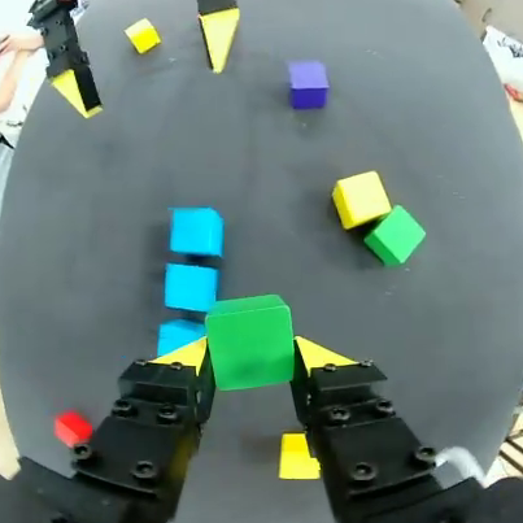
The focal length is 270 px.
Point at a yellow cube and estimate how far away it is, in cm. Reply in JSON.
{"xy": [360, 197], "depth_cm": 17.7}
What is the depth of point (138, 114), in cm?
24.8
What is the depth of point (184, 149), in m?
0.233
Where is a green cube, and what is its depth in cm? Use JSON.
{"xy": [247, 328], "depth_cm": 9.5}
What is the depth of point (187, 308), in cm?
18.3
